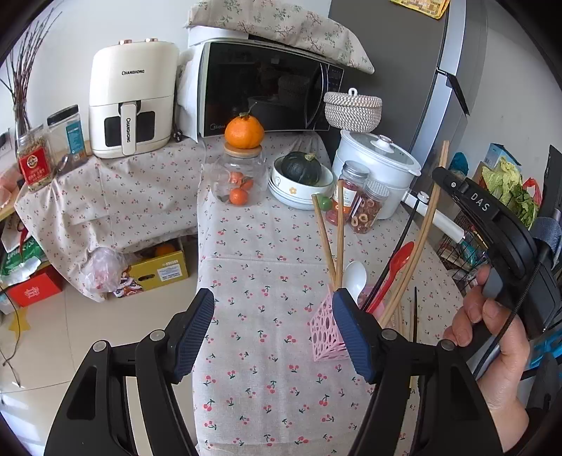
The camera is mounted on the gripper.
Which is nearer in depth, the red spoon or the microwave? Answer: The red spoon.
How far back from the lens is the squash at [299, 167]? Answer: 47.3 centimeters.
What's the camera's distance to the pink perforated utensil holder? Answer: 22.8 centimeters.
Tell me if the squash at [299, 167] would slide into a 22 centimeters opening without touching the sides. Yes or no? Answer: Yes.
